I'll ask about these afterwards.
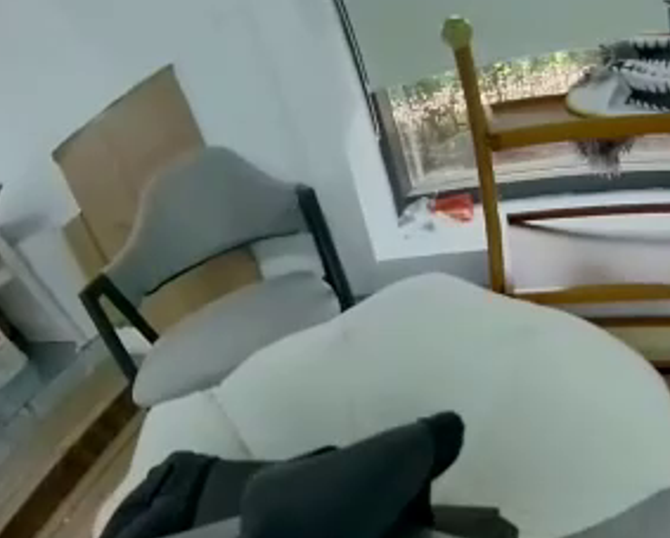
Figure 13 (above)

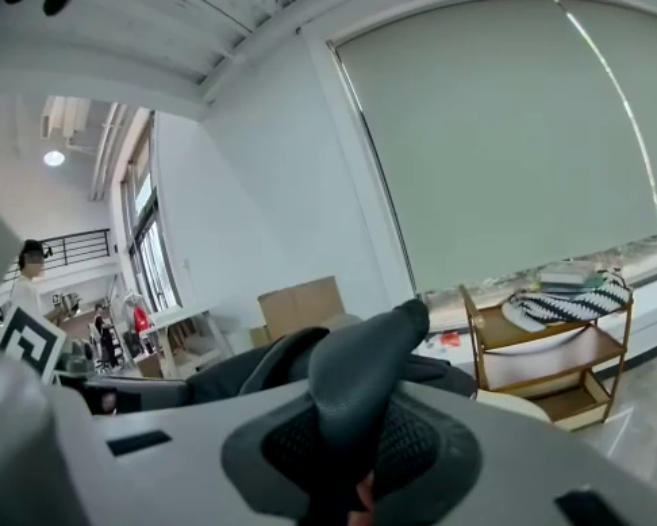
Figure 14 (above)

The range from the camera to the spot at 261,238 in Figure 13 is 89.9 centimetres.
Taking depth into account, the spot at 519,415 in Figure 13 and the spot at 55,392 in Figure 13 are 151.8 centimetres apart.
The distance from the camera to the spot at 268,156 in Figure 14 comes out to 121.9 centimetres.
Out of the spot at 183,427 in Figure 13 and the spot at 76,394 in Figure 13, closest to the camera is the spot at 183,427 in Figure 13.
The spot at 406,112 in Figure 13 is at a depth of 97.3 centimetres.
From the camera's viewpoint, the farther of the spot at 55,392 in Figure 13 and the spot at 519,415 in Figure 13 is the spot at 55,392 in Figure 13.
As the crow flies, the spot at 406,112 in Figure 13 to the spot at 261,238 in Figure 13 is 52.4 centimetres.
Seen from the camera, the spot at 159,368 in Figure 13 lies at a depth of 61.9 centimetres.
